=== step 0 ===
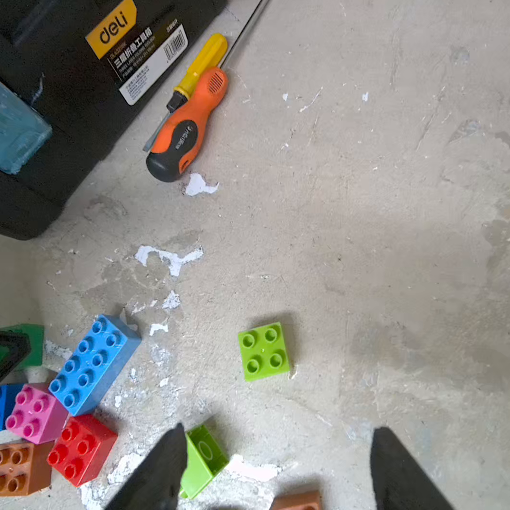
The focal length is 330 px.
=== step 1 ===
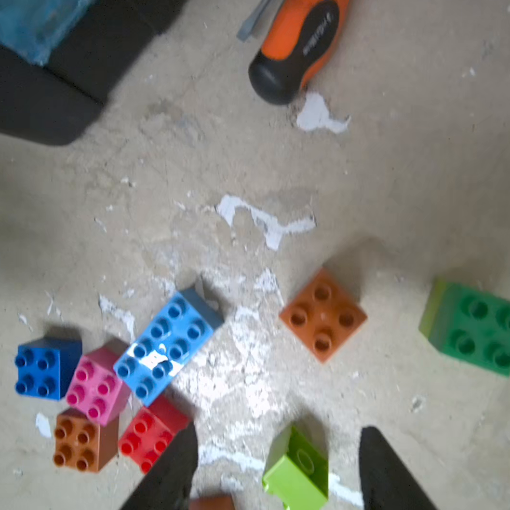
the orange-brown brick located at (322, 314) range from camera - 6.2 inches
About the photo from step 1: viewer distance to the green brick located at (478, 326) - 5.8 inches
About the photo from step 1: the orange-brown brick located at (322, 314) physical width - 1.3 inches
